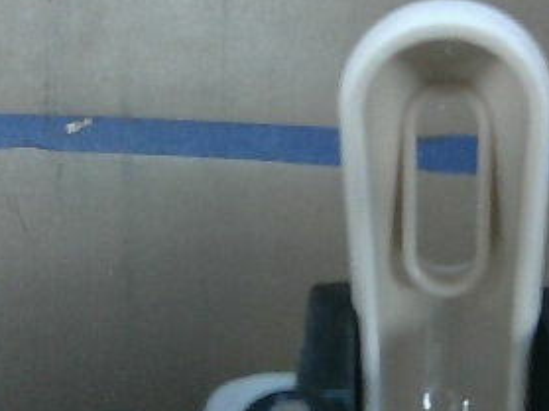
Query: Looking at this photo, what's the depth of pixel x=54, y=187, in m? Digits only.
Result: 0.25
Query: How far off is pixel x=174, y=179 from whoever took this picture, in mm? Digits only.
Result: 244
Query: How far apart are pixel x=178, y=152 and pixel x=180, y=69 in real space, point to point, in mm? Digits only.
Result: 22
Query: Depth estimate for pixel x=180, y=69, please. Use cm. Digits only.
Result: 24
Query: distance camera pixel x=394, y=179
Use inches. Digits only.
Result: 6
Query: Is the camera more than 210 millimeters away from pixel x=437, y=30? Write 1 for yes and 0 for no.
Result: 0
